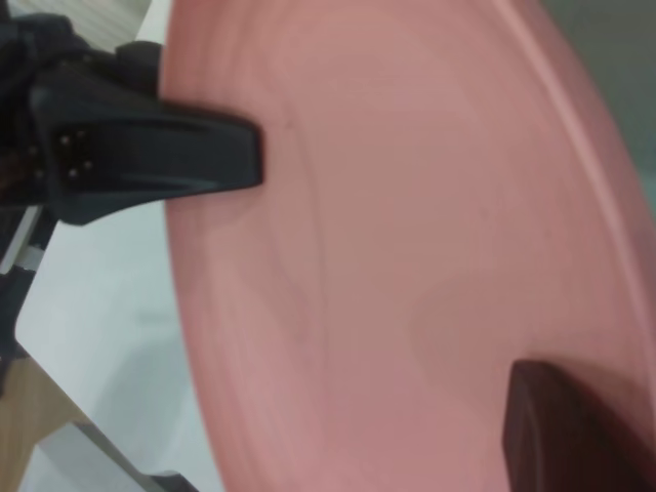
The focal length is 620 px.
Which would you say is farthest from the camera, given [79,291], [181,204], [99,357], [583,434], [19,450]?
[19,450]

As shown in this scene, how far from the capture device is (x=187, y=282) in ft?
0.851

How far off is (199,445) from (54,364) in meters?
0.292

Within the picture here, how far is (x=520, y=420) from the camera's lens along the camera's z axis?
0.115 metres

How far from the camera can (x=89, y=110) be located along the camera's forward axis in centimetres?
21.3

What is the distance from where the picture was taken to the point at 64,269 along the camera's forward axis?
756mm

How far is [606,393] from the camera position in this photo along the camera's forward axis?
0.362 feet

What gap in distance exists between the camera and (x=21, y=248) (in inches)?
46.79

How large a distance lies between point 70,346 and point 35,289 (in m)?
0.152

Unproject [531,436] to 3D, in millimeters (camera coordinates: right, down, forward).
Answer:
(35, 31, 104)

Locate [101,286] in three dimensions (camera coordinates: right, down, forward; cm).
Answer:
(-23.9, 3.8, 67.8)

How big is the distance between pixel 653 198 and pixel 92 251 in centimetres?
61.1

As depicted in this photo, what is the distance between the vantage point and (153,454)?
52.3 cm

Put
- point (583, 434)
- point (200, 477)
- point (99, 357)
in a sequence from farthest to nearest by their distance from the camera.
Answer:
point (99, 357) → point (200, 477) → point (583, 434)

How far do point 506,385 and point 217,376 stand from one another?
0.147m

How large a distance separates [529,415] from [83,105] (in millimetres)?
175

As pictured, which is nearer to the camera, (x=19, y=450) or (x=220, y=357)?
(x=220, y=357)

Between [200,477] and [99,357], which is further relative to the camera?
[99,357]

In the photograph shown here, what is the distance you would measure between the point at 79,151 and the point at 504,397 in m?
0.165

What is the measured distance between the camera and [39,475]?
4.301 feet

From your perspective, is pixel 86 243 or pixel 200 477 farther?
pixel 86 243

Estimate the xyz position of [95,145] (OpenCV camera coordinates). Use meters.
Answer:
(-0.080, -0.037, 0.221)

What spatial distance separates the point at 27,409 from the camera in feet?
7.990
